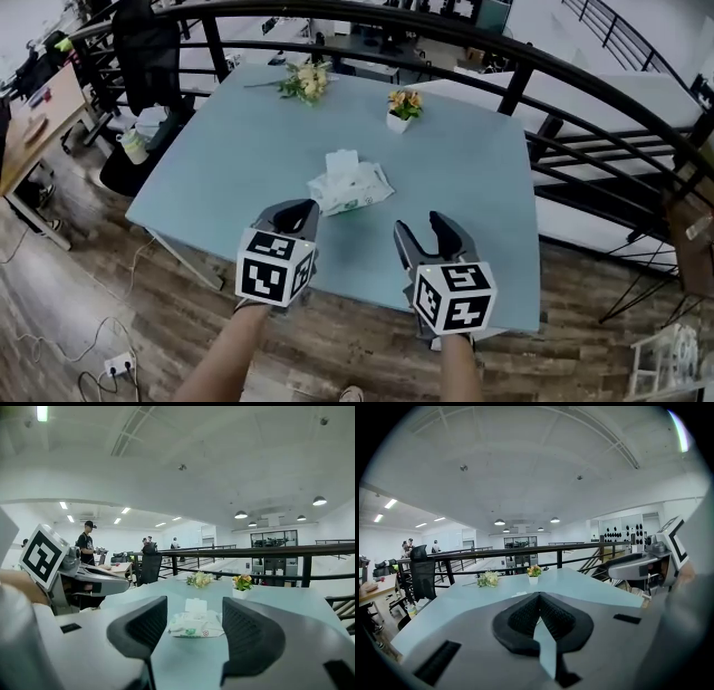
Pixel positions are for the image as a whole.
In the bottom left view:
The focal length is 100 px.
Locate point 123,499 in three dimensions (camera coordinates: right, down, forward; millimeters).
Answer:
(-1365, -1213, 2430)

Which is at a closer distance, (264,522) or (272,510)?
(272,510)

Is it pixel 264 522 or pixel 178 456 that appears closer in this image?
pixel 178 456

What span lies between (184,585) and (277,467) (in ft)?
13.778

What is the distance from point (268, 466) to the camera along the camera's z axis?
6.398ft

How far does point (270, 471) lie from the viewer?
2096 mm

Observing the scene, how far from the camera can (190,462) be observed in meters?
2.457

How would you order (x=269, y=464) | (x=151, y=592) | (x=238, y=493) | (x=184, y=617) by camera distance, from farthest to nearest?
1. (x=238, y=493)
2. (x=269, y=464)
3. (x=151, y=592)
4. (x=184, y=617)

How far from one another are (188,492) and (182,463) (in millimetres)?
1014

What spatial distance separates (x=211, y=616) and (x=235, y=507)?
562.0cm

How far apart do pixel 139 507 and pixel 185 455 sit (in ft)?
6.108

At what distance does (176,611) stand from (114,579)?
1.256ft

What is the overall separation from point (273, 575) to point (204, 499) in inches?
157.68

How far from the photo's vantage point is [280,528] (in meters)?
4.047

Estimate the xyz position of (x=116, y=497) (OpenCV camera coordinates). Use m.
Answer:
(-1.514, -1.208, 2.309)

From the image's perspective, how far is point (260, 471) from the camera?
7.447 ft

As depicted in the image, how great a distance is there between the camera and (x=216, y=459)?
2.283 m

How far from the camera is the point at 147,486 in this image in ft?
8.719

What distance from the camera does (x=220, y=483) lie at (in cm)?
322.4

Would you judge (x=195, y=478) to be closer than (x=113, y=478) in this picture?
No

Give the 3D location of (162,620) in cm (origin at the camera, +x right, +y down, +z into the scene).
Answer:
(-1.6, 6.5, 8.5)

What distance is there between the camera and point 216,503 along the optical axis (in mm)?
4364

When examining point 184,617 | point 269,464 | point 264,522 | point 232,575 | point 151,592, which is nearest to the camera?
point 184,617
